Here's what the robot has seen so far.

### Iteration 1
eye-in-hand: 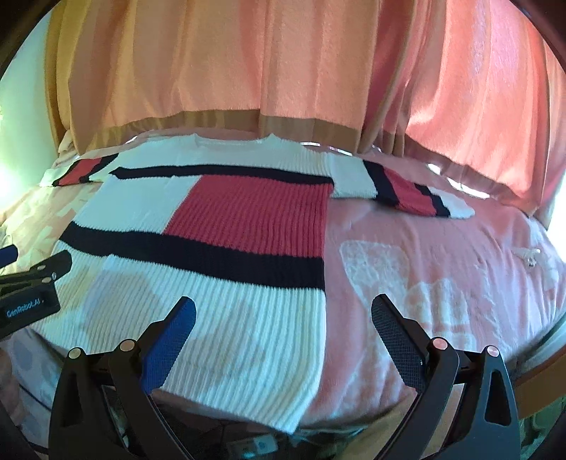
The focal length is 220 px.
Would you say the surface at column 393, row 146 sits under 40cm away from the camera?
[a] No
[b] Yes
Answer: a

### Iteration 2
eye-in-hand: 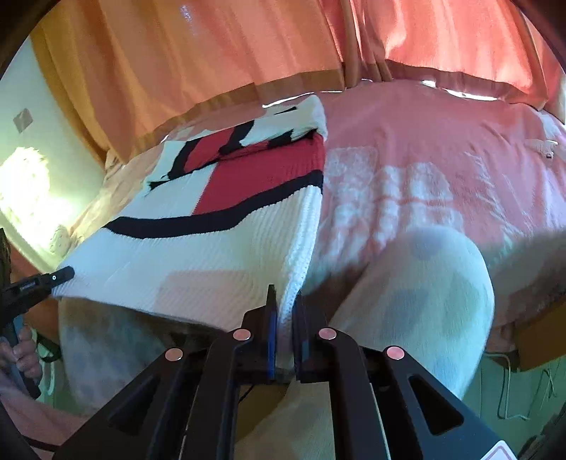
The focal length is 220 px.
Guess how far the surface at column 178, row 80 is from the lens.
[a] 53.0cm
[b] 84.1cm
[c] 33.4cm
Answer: a
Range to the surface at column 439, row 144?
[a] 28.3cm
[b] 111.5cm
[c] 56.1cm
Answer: a
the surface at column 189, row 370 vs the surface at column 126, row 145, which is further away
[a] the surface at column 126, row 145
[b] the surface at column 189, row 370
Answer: a
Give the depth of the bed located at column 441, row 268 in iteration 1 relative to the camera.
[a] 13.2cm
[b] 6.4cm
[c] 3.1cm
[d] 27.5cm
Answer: d
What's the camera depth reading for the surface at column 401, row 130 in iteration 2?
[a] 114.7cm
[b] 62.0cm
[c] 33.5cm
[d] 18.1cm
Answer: c
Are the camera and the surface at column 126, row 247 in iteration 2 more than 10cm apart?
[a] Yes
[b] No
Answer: a
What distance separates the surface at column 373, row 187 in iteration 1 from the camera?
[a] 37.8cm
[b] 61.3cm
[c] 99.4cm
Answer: a
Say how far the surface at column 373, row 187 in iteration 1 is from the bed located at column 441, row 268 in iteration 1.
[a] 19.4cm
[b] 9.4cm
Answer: a
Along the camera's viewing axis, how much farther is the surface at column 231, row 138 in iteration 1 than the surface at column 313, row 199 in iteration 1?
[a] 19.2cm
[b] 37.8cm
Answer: a
